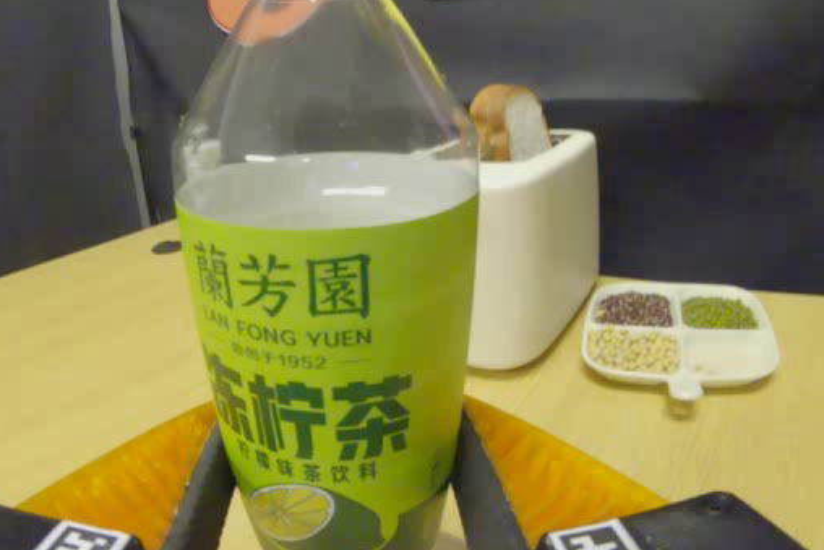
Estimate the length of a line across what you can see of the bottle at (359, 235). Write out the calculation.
Actual size ≈ 5.4 cm
Edge pixels: (182, 235), (474, 235)
Size in pixels = 474 - 182 = 292 px
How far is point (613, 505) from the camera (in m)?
0.07
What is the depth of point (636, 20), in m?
0.48
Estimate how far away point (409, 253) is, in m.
0.09
